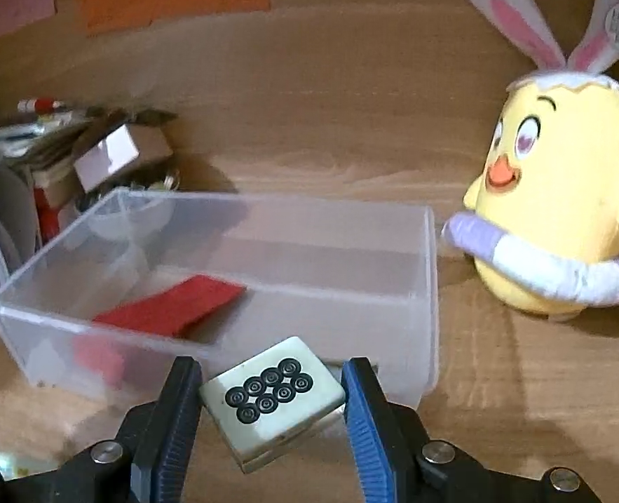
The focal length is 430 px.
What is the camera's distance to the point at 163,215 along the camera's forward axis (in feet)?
1.12

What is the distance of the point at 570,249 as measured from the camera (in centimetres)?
23.1

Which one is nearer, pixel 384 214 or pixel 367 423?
pixel 367 423

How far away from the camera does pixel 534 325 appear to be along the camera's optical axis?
29.5 centimetres

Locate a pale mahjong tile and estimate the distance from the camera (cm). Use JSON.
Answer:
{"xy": [273, 412], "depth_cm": 10.7}

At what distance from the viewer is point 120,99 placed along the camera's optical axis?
410mm

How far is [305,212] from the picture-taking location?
0.31 meters

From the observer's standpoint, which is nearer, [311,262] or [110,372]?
[110,372]

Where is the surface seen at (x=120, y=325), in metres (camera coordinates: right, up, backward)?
(-0.126, -0.049, -0.266)

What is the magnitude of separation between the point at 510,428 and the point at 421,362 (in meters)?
0.10

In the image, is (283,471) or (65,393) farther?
(65,393)

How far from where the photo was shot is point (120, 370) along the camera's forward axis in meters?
0.21

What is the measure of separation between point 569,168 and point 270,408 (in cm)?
22.9

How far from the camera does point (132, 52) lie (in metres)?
0.38

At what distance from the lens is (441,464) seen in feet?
0.23

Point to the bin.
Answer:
(422,290)

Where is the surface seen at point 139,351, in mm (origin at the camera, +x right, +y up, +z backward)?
(-82, -49, -195)

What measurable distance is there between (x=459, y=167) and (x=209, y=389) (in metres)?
0.34

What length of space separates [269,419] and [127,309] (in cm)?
22.0
